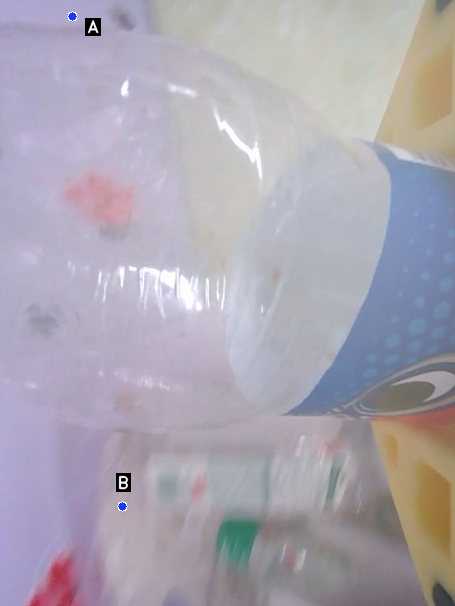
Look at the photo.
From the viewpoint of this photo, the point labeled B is 30.3cm away.
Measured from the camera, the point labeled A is 55.2cm away.
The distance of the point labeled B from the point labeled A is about 57.6cm.
